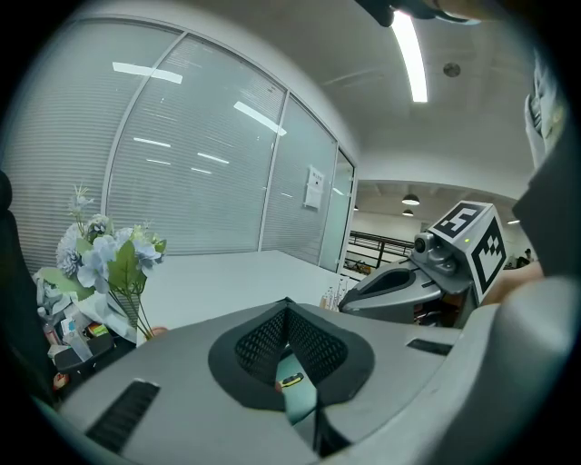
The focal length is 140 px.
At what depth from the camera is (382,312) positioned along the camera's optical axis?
0.105 m

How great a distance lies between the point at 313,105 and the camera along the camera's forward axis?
4.411 feet

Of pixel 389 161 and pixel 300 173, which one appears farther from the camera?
pixel 389 161

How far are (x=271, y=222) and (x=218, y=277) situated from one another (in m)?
0.740

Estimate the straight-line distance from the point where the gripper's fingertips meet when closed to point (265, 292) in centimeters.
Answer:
50.6

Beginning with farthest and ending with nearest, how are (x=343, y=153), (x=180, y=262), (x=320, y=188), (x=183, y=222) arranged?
(x=343, y=153)
(x=320, y=188)
(x=183, y=222)
(x=180, y=262)

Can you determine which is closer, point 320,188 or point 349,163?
point 320,188

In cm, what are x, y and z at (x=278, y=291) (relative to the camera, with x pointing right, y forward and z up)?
(-5.5, 59.2, -26.9)

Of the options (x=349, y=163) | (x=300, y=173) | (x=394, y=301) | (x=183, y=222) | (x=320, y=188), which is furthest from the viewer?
(x=349, y=163)

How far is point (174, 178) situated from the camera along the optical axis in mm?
643

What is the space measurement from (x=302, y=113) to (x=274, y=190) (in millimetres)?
1005

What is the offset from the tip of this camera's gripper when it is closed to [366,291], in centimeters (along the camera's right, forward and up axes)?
(8.9, 4.4, -2.2)

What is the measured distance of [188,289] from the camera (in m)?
0.449

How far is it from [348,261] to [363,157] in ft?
8.786

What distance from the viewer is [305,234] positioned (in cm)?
166.4

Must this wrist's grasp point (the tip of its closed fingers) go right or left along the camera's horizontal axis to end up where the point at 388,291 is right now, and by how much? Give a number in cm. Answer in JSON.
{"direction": "right", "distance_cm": 9.4}

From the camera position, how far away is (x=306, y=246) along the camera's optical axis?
172.9cm

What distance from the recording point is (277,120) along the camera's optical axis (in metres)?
1.054

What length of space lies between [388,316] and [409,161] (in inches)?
123.79

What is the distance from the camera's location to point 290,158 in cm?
126.1

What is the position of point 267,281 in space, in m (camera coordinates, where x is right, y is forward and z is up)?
(-0.117, 0.666, -0.250)

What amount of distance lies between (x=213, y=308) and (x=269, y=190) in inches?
38.83

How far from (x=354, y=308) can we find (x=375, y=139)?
3.530 m

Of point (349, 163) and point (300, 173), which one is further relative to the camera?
point (349, 163)

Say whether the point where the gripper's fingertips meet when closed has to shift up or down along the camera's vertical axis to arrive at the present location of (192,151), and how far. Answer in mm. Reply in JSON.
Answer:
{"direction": "up", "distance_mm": 559}

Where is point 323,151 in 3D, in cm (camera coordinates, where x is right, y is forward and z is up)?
(44.2, 164.5, 107.7)

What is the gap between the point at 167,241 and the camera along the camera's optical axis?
0.672m
